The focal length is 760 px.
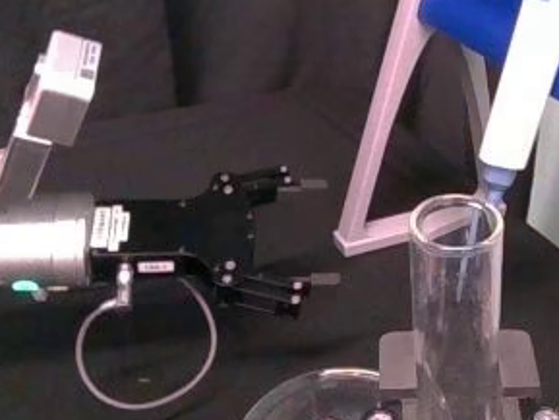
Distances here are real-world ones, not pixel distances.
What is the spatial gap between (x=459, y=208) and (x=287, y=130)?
28.80 inches

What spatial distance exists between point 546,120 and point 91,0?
638 mm

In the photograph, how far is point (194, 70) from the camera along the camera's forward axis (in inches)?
35.80

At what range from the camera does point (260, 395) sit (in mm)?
530

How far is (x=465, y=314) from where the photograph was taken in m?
0.134

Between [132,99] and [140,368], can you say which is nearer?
[140,368]

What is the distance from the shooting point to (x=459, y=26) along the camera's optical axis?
52.1 cm

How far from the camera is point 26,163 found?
16.28 inches

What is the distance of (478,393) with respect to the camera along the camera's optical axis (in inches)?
5.57

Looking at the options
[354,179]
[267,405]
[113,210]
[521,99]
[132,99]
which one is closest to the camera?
[267,405]

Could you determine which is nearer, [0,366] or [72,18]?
[0,366]

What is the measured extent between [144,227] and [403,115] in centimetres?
56.5

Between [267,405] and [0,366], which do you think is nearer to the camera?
[267,405]

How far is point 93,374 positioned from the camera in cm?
55.3

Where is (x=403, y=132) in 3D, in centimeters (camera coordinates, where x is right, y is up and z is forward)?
(14.0, 8.7, 85.0)

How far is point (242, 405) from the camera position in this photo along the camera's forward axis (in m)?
0.525

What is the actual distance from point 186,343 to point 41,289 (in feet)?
0.361

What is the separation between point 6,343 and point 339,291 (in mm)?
242

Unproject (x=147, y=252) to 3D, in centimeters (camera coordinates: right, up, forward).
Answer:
(-7.7, -2.4, 47.8)

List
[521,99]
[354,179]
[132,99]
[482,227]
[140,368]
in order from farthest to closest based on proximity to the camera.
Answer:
[132,99] → [354,179] → [140,368] → [521,99] → [482,227]

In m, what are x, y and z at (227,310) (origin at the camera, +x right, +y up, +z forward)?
(-0.037, -0.075, 0.602)

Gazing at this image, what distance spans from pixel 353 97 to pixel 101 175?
315 mm

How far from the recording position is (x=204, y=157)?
0.816 meters
